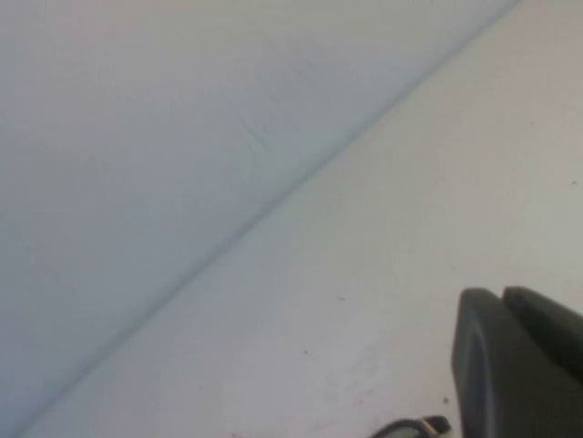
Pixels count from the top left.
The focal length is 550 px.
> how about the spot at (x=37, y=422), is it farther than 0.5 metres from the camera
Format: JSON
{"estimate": true}
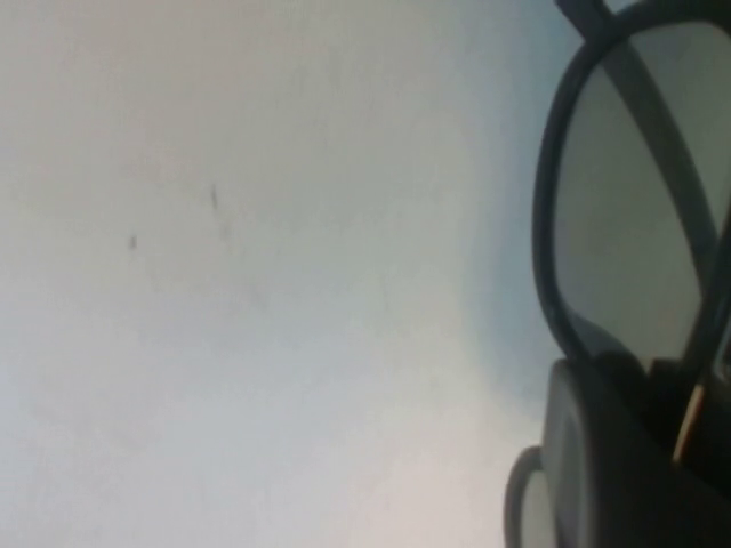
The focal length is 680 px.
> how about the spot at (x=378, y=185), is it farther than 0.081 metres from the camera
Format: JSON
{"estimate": true}
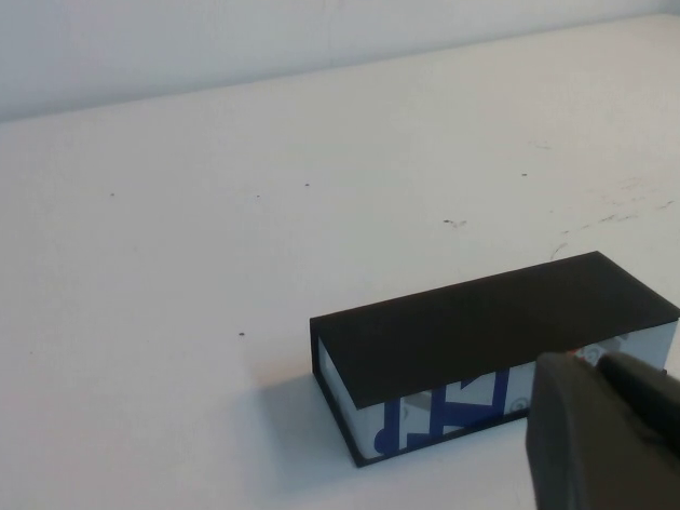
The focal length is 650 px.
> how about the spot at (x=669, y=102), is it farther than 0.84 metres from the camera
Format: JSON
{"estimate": false}
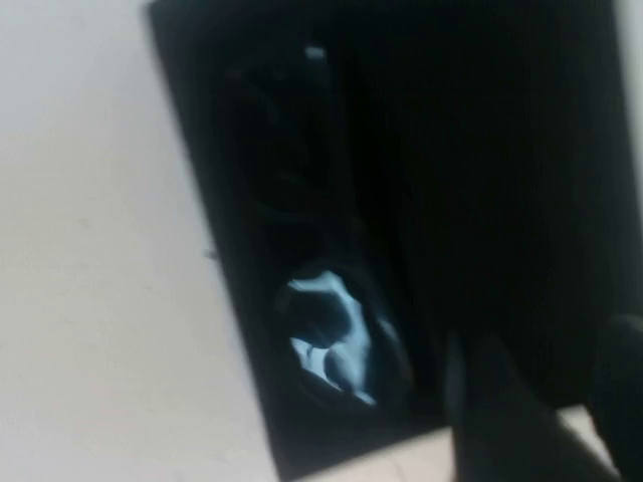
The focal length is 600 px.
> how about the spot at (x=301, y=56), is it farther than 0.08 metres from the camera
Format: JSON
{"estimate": true}
